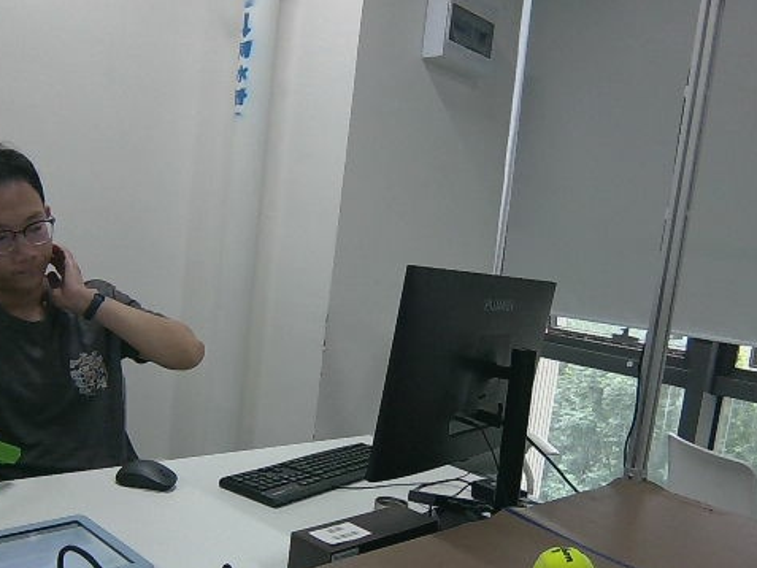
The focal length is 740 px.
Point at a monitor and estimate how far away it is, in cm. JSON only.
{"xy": [454, 406], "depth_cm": 118.6}
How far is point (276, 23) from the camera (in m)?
2.476
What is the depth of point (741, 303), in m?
2.384
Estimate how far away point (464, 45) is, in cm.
258.9
